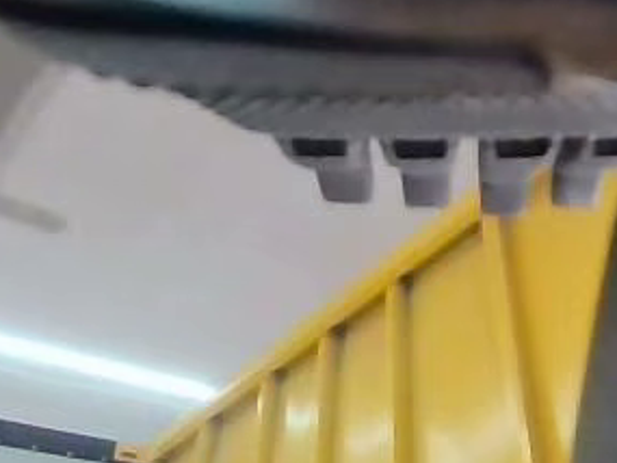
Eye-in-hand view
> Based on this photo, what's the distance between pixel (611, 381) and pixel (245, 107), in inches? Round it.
Roughly 2 inches.
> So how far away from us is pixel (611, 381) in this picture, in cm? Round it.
Roughly 6 centimetres.
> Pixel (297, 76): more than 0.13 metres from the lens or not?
No.
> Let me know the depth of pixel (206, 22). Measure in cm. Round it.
Roughly 6 centimetres.
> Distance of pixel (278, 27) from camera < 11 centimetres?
Yes.
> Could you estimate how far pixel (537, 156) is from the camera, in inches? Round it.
Roughly 4 inches.
